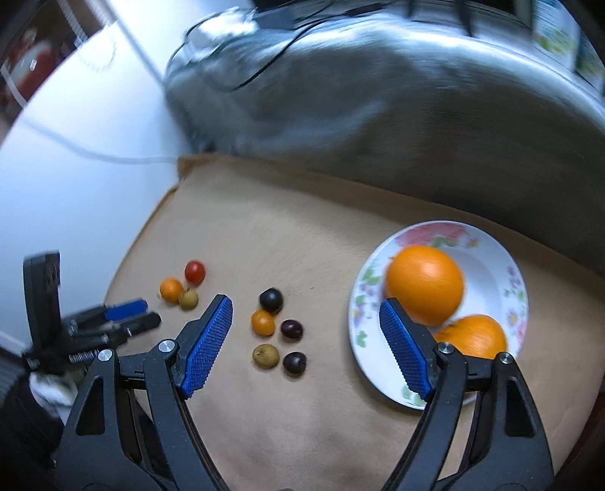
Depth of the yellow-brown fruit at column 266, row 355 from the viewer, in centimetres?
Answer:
21.2 centimetres
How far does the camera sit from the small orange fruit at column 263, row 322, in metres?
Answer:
0.232 metres
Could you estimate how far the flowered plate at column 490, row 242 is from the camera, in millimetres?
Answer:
179 millimetres
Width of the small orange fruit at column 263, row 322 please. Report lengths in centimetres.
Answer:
2.7 centimetres
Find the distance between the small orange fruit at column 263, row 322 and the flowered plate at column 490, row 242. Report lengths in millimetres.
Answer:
251 millimetres
